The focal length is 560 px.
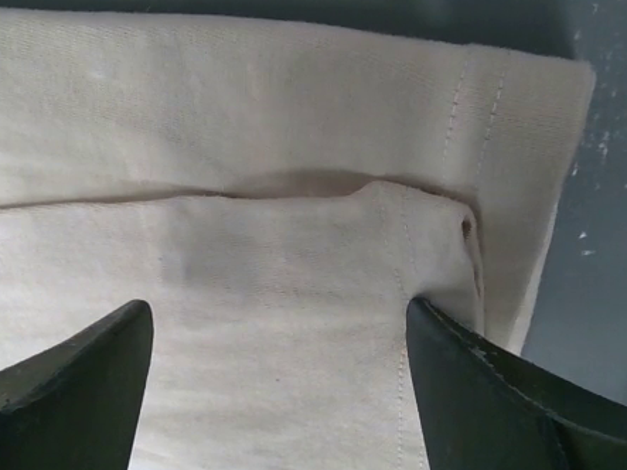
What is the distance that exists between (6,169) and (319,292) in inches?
3.61

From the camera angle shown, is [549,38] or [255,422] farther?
[255,422]

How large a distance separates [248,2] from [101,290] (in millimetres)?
96

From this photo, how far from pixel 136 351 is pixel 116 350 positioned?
16 millimetres

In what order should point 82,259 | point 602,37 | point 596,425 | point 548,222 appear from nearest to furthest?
point 596,425, point 602,37, point 548,222, point 82,259

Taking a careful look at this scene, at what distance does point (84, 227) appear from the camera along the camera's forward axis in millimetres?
153

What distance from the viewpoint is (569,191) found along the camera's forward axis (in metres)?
0.13

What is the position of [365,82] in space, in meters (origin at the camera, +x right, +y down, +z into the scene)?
(0.011, -0.033, 0.121)

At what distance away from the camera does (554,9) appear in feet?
0.35

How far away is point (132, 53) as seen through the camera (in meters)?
0.12

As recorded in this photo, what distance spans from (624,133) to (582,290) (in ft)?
0.14

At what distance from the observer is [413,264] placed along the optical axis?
141 millimetres

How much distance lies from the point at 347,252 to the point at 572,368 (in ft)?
0.24

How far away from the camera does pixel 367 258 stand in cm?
14.4

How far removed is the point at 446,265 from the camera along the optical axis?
13.9 centimetres

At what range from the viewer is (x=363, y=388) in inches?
6.56

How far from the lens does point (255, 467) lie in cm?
19.4

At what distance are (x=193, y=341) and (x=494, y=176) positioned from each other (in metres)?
0.10

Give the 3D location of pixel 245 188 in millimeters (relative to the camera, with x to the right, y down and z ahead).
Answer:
(-17, -12, 141)

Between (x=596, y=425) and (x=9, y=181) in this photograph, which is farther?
(x=9, y=181)

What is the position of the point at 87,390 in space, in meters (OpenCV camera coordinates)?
(-0.041, 0.028, 0.098)

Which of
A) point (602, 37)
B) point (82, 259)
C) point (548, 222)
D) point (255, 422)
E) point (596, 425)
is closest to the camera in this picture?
point (596, 425)

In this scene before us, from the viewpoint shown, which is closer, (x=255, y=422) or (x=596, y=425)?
(x=596, y=425)
